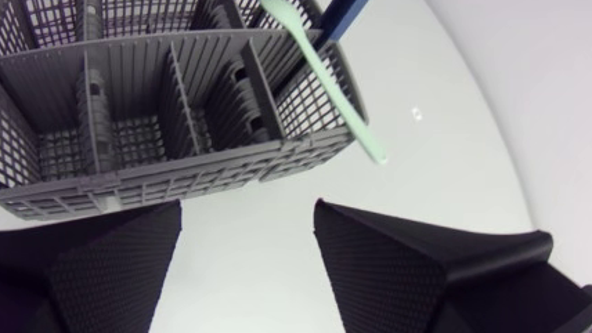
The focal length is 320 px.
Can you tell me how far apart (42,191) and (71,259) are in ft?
0.383

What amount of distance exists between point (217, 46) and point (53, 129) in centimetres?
15.6

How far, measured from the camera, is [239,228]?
260mm

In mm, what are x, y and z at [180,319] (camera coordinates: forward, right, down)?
(216, -85, 124)

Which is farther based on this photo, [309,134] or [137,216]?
[309,134]

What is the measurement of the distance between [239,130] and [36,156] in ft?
0.563

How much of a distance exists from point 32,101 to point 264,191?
20.8 cm

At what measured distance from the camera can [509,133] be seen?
21.43 inches

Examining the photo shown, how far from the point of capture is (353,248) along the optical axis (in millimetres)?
88

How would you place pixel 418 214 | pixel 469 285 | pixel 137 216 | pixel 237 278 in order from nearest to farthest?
1. pixel 469 285
2. pixel 137 216
3. pixel 237 278
4. pixel 418 214

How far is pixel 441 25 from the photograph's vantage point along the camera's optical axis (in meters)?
0.573

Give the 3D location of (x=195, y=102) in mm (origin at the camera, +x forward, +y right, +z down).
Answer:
(261, -87, -55)

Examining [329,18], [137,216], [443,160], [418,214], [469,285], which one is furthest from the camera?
[443,160]

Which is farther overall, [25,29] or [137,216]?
[25,29]

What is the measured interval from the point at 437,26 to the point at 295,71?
462mm

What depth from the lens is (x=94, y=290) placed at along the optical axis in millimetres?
54

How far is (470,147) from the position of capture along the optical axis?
0.469 meters

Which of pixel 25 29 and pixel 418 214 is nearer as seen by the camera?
pixel 25 29

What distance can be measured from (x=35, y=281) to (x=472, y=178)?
1.704 ft

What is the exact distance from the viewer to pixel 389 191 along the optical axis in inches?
13.80

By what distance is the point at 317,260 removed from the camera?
285mm

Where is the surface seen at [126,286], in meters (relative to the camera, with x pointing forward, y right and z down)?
(0.071, -0.043, 0.034)

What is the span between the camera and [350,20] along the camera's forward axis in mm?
209
